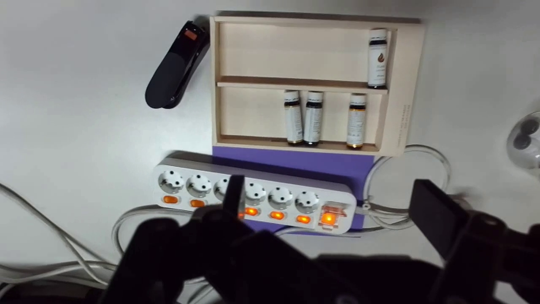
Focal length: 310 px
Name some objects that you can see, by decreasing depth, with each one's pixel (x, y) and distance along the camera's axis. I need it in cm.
1. white cable: [73, 265]; 55.4 cm
2. white cable: [57, 271]; 55.1 cm
3. white cable: [65, 237]; 54.3 cm
4. white cable: [151, 210]; 51.7 cm
5. white cable: [376, 212]; 50.6 cm
6. purple sheet: [351, 170]; 50.1 cm
7. white power strip: [317, 205]; 48.1 cm
8. small white bottle: [355, 137]; 46.1 cm
9. small white bottle: [313, 117]; 45.3 cm
10. small white bottle: [292, 104]; 44.8 cm
11. wooden tray: [254, 59]; 44.5 cm
12. small white bottle: [377, 55]; 42.5 cm
13. black stapler: [167, 86]; 41.3 cm

